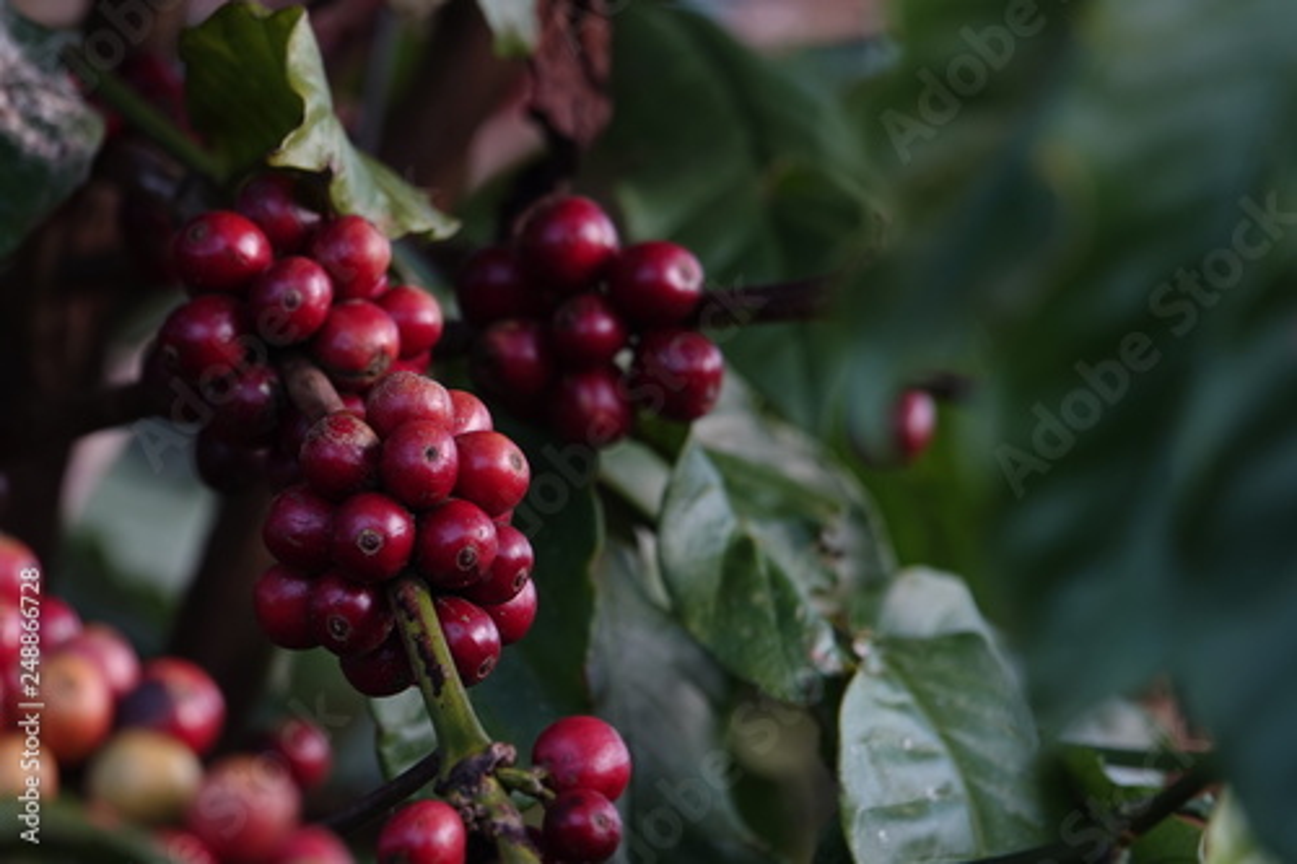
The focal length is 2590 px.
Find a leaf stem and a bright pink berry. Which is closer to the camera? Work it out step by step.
Leaf stem: at (437, 675), depth ~ 32.1 cm
Bright pink berry: at (219, 252), depth ~ 37.4 cm
Depths: 32.1 < 37.4
Closer to the camera: leaf stem
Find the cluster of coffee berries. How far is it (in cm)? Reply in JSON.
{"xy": [398, 528], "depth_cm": 33.2}
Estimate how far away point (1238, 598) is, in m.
0.269
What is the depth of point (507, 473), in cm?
34.2
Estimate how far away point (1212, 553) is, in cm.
27.1
